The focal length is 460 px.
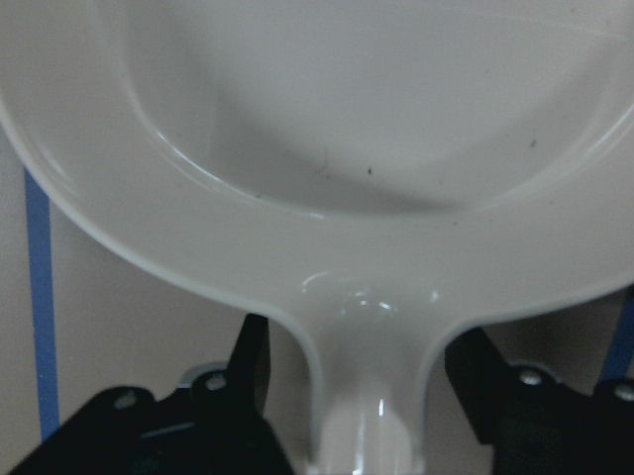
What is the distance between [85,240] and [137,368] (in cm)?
5.8

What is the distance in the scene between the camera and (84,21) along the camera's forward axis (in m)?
0.147

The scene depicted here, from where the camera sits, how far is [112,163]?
15.0 cm

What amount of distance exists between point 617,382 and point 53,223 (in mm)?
197

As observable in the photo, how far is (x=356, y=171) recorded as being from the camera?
16.4 centimetres

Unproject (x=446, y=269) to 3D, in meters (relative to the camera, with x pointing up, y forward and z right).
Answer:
(-0.011, 0.143, 0.037)

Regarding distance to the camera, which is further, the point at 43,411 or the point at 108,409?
the point at 43,411

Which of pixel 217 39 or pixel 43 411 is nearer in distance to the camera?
pixel 217 39

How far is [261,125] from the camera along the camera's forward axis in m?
0.162

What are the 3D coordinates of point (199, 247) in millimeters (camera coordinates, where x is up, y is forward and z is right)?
(-4, 146, -40)

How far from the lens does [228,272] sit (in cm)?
14.2

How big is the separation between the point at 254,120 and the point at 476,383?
109mm

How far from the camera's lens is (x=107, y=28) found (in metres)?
0.151

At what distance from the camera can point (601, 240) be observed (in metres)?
0.138

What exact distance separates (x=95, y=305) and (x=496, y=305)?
15.8 cm

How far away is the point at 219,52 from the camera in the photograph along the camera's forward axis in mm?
156

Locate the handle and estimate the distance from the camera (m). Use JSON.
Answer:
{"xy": [367, 397], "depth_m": 0.119}

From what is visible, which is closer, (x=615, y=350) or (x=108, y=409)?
(x=108, y=409)
